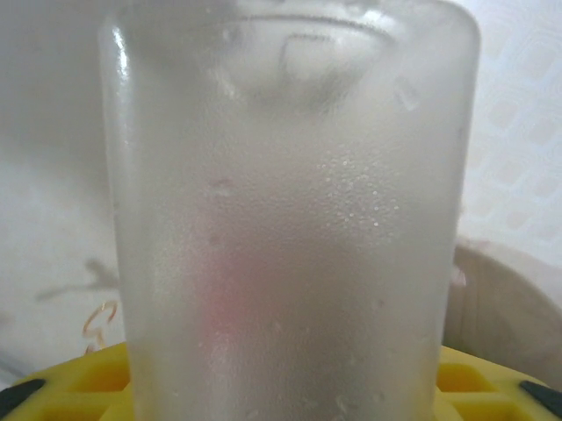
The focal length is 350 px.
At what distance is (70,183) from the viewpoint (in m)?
0.40

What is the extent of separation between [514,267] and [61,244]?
0.51 metres

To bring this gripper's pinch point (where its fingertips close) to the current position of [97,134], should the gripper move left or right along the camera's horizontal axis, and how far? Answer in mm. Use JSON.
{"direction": "left", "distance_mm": 188}

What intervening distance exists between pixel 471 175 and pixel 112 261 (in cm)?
46.4

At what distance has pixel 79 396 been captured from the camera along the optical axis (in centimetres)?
5.9

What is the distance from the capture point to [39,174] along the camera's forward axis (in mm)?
390

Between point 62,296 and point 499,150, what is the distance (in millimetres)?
631

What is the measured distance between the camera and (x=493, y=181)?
363 millimetres

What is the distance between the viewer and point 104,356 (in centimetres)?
7.2

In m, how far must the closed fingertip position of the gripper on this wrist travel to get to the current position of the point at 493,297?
0.24

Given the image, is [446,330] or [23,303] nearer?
[446,330]

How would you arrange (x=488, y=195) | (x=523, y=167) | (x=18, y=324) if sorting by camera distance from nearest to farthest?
(x=523, y=167) → (x=488, y=195) → (x=18, y=324)

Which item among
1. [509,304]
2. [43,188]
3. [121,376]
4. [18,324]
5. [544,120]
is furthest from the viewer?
[18,324]

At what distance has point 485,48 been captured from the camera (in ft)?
0.94

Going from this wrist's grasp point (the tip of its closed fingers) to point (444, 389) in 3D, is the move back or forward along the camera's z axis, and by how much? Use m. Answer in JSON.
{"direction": "back", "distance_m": 0.028}

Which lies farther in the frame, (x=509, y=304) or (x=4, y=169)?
(x=4, y=169)

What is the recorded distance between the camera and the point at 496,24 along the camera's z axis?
0.27 metres

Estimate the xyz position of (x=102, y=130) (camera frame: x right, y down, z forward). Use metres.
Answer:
(-0.181, -0.085, 0.348)

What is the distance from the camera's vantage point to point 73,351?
65.9cm

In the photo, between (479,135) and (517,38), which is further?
(479,135)

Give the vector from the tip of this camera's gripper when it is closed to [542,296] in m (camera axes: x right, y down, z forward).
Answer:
(0.167, 0.018, 0.126)

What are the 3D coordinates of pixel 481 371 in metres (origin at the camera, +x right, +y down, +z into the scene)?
(0.039, 0.031, 0.066)

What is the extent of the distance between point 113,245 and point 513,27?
0.49 meters

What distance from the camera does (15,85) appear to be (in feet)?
1.06

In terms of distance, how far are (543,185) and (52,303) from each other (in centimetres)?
70.5

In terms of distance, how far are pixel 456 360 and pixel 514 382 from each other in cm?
1.1

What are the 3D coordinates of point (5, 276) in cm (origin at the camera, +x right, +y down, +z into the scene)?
(-42.2, 9.7, 52.4)
